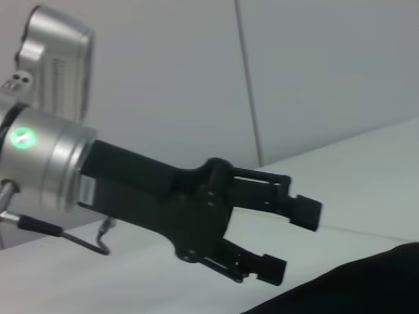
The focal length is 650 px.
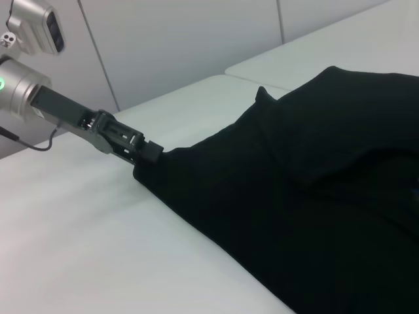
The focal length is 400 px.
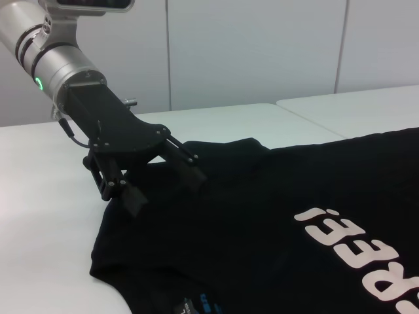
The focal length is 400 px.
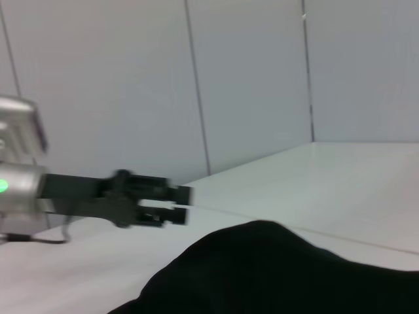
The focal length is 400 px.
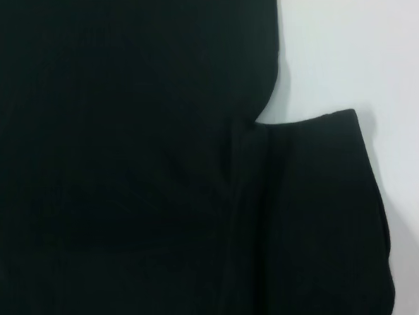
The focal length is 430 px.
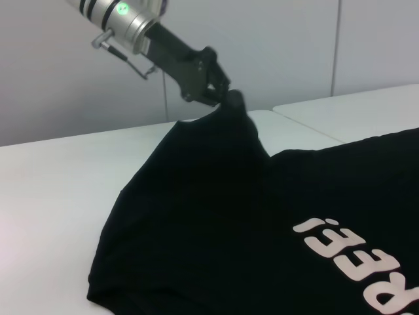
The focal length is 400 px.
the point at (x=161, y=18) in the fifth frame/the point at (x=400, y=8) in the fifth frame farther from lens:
the point at (x=161, y=18) in the fifth frame
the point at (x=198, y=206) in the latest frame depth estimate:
458mm
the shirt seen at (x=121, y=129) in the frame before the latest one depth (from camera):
268mm
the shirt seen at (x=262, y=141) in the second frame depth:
488mm
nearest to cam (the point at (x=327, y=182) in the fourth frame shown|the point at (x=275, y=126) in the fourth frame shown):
the point at (x=327, y=182) in the fourth frame shown
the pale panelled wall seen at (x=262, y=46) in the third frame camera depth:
847mm
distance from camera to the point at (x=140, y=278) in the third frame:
326mm
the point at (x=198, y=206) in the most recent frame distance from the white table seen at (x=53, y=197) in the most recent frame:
189mm
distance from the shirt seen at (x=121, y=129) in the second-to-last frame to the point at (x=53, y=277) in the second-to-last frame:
95mm
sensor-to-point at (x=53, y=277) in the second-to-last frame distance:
245mm
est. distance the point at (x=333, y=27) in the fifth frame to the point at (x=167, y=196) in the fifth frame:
136mm
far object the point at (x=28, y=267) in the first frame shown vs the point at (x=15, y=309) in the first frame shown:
the point at (x=28, y=267) in the first frame shown
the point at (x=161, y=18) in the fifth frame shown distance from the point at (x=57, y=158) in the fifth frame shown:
116mm
